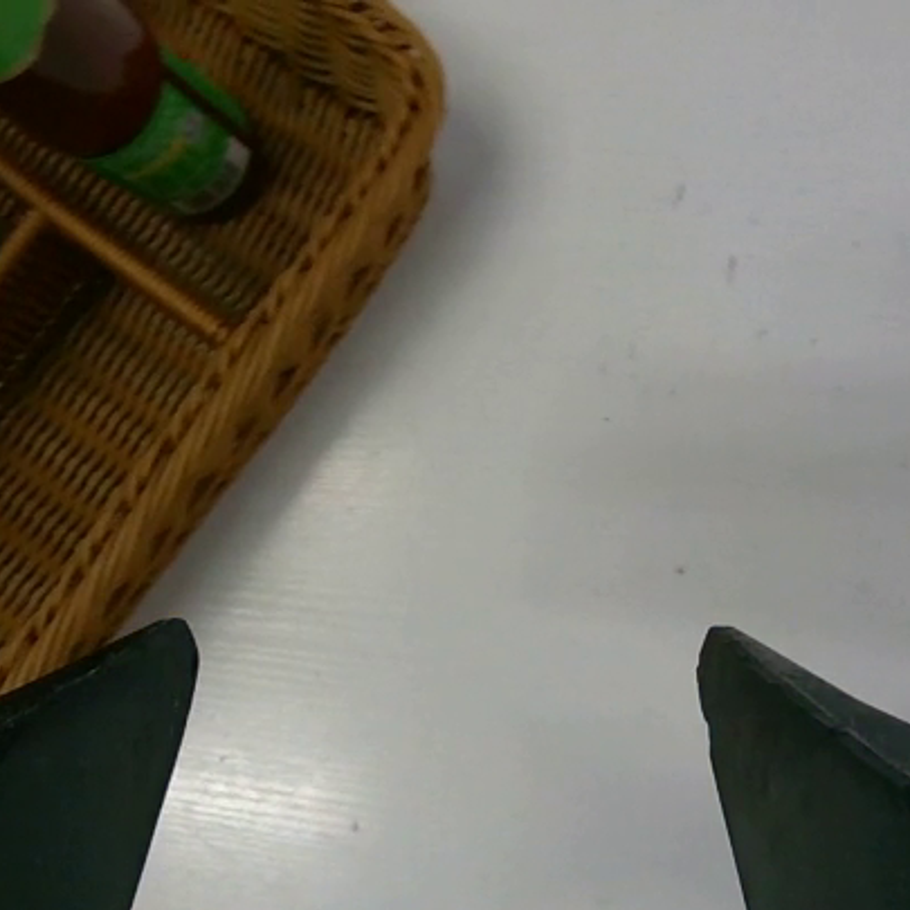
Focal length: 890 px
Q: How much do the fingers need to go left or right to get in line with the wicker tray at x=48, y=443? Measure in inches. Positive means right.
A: -6.7
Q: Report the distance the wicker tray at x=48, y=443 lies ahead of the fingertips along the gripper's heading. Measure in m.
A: 0.176
